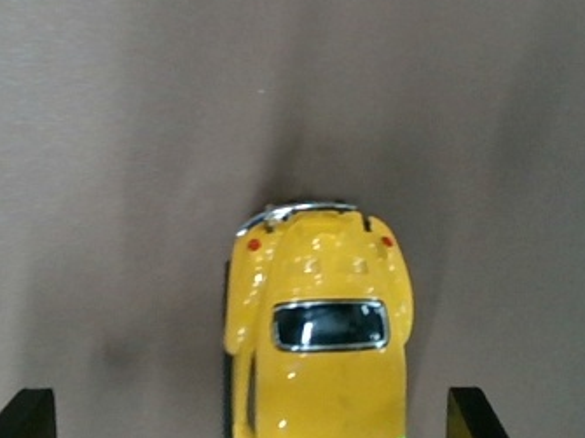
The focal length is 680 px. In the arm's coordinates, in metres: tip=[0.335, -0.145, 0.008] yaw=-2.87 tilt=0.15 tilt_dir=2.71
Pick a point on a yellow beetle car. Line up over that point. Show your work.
Yellow beetle car: at (318, 302)
Spot straight below the gripper: (252, 404)
Offset right in the picture ≈ 0.014 m
Offset up in the picture ≈ 0.032 m
Picture right, in the arm's axes = (cos(yaw), sin(yaw)) = (cos(-2.87), sin(-2.87)) = (-0.963, -0.268)
Picture up, in the arm's axes = (-sin(yaw), cos(yaw)) = (0.268, -0.963)
Move = offset right × picture right + offset up × picture up = 0.014 × (-0.963, -0.268) + 0.032 × (0.268, -0.963) = (-0.005, -0.035) m
Goal = tip + move = (0.335, -0.145) + (-0.005, -0.035) = (0.330, -0.180) m
Length of the move = √((-0.005)² + (-0.035)²) = 0.035 m
Lined up before moving (within 0.02 m)? 0.035 ≥ 0.02, so no
